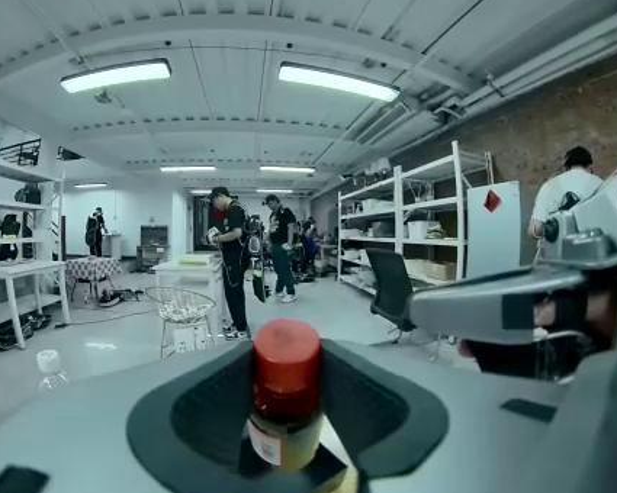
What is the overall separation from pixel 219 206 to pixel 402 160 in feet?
10.45

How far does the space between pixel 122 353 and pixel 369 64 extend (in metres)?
3.80

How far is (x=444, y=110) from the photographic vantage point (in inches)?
91.10

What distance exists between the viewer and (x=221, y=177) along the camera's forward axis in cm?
459.7

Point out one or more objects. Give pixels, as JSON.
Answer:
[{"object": "red cap", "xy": [288, 374]}]

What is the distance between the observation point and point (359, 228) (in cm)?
478.6

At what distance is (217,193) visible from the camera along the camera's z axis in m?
1.98

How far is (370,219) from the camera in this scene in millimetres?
4425

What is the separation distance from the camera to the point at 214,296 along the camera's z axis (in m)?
1.82

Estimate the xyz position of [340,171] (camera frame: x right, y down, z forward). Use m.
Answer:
(0.767, -1.753, 4.985)

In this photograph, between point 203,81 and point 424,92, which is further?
point 424,92

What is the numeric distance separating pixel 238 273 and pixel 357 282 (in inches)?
100.23

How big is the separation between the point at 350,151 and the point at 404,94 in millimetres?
2020

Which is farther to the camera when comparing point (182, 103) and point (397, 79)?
point (182, 103)

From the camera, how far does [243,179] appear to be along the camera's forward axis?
15.486ft

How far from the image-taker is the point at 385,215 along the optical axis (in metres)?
3.72

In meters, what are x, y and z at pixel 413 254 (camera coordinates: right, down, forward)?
(1.689, 0.137, 3.412)

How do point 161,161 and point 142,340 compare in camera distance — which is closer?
point 142,340
